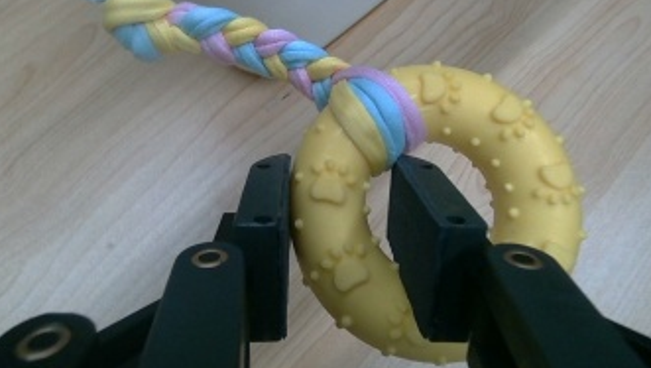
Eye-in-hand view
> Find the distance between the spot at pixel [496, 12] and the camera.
259 millimeters
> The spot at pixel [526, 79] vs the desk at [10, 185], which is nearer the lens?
The desk at [10, 185]
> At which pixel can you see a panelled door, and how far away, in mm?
Panelled door not found
